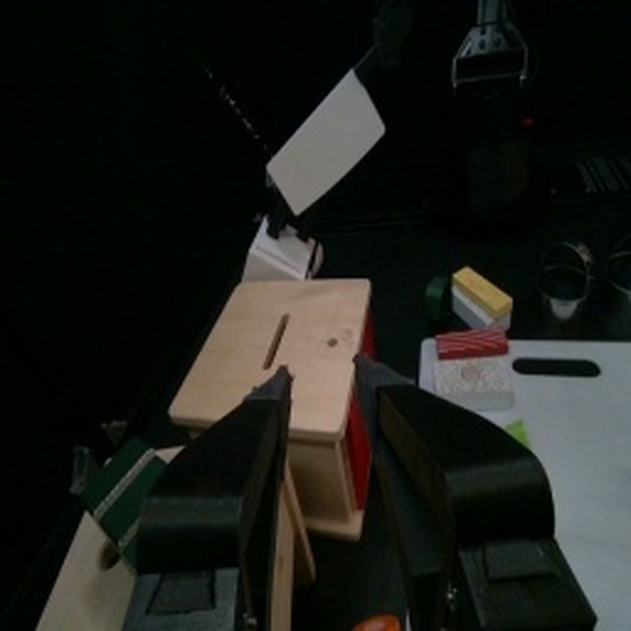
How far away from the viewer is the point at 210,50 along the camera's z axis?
633mm

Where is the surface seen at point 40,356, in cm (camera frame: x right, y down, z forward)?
(-26.2, 2.7, 36.3)

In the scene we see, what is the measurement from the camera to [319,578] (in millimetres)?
295

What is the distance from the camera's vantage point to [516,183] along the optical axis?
0.535 metres

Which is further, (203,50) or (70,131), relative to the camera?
(203,50)

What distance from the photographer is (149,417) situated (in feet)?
1.532

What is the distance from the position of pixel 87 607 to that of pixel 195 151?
51.2cm

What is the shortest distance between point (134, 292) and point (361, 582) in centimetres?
36.6

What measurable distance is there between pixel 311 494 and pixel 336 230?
15.92 inches

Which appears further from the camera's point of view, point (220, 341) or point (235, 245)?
point (235, 245)

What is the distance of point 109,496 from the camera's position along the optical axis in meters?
0.187

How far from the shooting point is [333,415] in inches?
10.42

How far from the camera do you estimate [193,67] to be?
0.593 m

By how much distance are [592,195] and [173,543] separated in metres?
0.657

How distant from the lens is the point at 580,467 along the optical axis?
0.308 metres

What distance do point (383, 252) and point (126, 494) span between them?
45.0cm

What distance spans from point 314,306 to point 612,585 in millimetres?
260

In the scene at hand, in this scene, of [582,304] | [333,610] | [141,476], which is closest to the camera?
[141,476]

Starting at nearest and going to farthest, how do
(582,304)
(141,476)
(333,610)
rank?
(141,476), (333,610), (582,304)

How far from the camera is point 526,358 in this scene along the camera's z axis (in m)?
0.387

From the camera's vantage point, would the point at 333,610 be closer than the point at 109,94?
Yes

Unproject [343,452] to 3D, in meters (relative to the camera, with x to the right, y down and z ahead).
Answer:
(0.019, 0.072, 0.277)

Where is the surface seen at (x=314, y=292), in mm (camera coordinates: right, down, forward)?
(-2, -19, 364)
